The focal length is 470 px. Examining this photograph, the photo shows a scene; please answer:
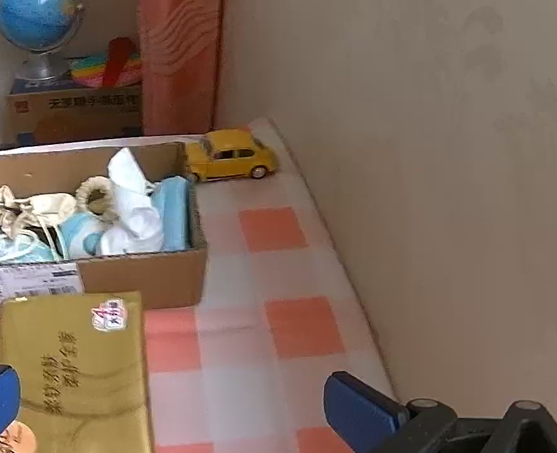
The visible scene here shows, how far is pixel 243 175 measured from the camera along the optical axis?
1.633ft

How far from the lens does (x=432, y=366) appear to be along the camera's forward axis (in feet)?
0.977

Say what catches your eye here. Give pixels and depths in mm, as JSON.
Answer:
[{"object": "gold box", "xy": [76, 387], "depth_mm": 233}, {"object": "whole yellow toy car", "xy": [230, 154], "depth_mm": 480}]

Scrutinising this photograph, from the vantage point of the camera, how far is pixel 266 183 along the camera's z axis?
0.502 m

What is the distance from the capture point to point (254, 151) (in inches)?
19.27

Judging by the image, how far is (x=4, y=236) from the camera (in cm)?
32.8

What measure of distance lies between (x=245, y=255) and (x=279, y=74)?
27.4 centimetres

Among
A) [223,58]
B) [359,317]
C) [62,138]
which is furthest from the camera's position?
[62,138]

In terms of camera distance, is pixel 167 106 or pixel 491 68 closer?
pixel 491 68

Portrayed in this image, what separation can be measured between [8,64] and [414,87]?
1.195 meters

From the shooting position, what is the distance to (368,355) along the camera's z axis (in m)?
0.357

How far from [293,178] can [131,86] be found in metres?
0.664

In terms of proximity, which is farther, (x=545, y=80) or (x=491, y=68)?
(x=491, y=68)

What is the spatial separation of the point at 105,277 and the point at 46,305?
0.163 ft

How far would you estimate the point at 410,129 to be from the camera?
1.050ft

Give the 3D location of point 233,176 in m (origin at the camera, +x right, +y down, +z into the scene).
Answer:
(-0.047, -0.053, 0.496)

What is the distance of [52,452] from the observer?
202 millimetres

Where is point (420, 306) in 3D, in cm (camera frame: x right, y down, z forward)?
(10.0, 5.3, 31.7)
